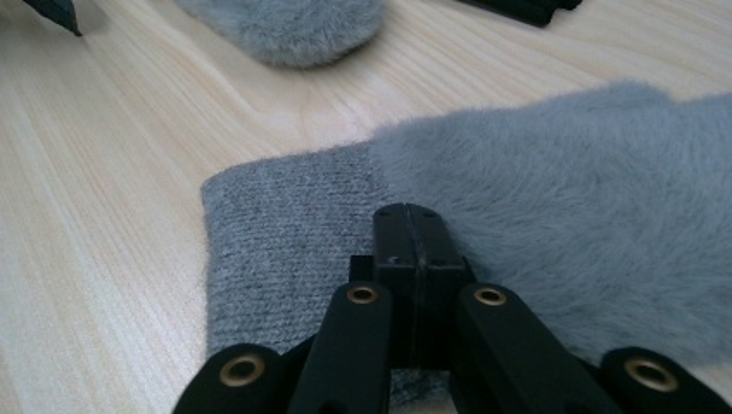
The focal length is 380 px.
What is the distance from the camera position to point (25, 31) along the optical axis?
0.213 meters

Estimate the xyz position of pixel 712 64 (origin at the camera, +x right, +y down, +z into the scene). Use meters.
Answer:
(0.141, -0.058, 0.152)

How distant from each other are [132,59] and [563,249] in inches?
8.47

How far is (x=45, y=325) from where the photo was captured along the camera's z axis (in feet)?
0.438

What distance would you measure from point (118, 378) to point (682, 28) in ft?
0.854

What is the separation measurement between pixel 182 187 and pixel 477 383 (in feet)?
0.444

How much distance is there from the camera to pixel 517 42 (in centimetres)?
16.9

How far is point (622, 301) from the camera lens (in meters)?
0.093

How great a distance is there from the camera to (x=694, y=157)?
0.116 m

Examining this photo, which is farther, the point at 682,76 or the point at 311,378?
the point at 682,76

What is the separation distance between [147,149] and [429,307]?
14.7 cm

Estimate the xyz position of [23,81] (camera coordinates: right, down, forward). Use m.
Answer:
(-0.178, -0.065, 0.194)

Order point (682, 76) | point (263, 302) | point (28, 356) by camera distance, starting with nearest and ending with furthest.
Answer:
point (263, 302), point (28, 356), point (682, 76)

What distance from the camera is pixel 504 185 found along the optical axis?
12.1 centimetres

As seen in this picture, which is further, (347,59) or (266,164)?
(347,59)

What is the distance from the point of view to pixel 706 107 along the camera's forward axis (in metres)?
0.131

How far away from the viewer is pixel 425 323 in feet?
0.258
